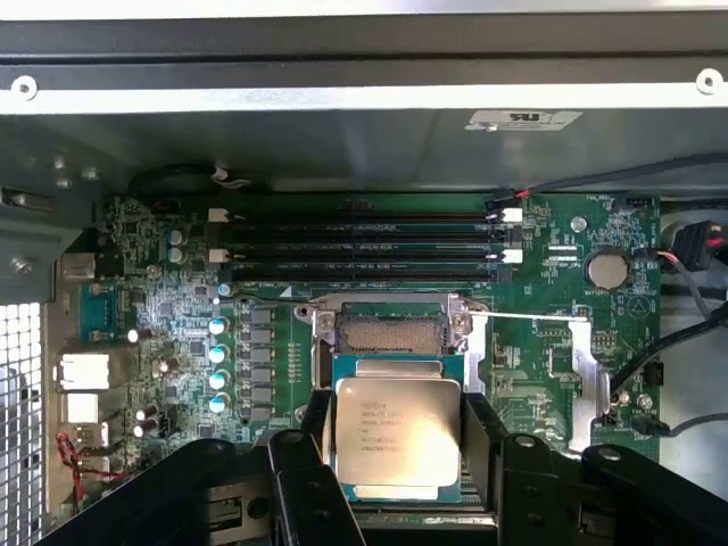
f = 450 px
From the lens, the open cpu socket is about 23.8 cm away.
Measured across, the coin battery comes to 2.5 cm.
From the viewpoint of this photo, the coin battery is 23.6 cm away.
